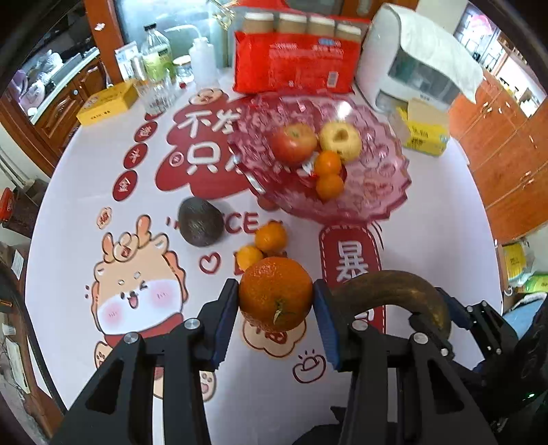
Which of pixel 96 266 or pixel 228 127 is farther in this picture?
pixel 228 127

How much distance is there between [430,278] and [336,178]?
0.786 ft

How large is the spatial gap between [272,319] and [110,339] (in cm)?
28.6

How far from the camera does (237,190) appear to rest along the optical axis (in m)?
0.307

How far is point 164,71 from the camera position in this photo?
31.6cm

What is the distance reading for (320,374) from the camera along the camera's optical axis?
0.741 ft

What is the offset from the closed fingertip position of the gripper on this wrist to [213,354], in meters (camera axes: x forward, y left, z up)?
(-0.064, 0.022, -0.011)

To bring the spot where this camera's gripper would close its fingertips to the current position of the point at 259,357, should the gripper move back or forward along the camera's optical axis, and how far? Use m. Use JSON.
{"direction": "forward", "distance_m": 0.099}

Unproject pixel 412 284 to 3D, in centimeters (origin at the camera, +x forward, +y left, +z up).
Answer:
(14.5, -11.7, -4.4)

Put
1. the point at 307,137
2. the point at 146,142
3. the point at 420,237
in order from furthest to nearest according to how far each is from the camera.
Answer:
the point at 146,142 > the point at 420,237 > the point at 307,137

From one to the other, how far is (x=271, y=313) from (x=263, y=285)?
1.5 centimetres

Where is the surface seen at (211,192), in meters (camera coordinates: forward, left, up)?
(0.303, 0.091, 0.060)

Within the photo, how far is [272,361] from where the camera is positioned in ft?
0.752

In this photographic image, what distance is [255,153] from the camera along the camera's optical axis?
0.939 ft

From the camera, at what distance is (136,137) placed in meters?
0.338

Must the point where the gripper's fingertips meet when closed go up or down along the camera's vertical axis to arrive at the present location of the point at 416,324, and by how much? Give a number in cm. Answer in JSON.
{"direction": "down", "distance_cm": 4.5}

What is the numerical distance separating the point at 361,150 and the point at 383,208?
0.472ft

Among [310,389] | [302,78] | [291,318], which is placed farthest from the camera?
[302,78]

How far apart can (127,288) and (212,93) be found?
1.426 feet

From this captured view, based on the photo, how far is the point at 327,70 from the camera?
0.354m

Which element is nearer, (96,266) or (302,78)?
(96,266)

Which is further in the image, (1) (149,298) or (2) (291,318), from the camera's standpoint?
(1) (149,298)

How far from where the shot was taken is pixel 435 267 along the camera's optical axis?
0.950 ft

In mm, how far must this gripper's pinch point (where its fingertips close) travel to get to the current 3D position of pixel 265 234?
123

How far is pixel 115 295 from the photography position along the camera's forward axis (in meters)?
0.236

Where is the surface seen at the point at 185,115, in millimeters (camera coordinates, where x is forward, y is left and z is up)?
(362, 182, 242)

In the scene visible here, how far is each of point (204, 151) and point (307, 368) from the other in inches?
14.54
